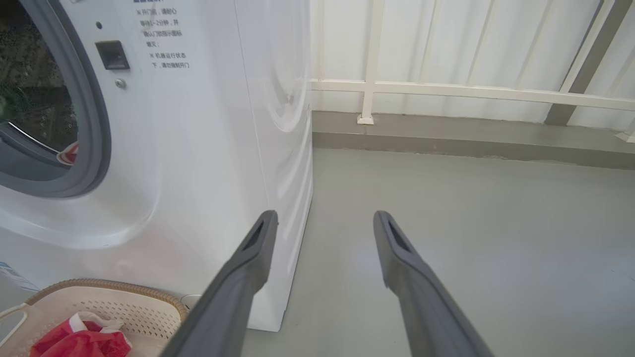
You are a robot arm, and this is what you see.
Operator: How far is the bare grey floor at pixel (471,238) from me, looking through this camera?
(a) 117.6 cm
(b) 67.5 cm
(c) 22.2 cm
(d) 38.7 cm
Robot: b
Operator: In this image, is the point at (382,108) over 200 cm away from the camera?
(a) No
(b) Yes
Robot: a
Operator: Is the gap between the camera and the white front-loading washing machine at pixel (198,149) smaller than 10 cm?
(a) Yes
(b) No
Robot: b
